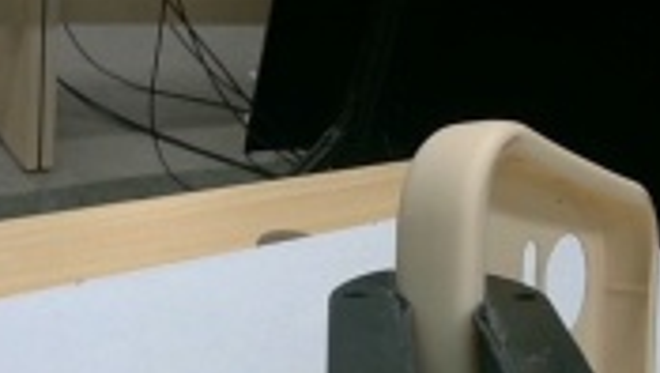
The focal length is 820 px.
As far as I can tell, the surface at <597, 114> is 4.1ft from the camera.
The camera sees the surface at <81, 13> at a depth of 5.5ft.
The distance between the camera and the surface at <28, 190> comes out to 5.6ft.
In this image, the depth of the surface at <13, 1> is roughly 5.2ft.
Measured point to point, the surface at <81, 13> and the surface at <194, 133> are 1.5ft apart.
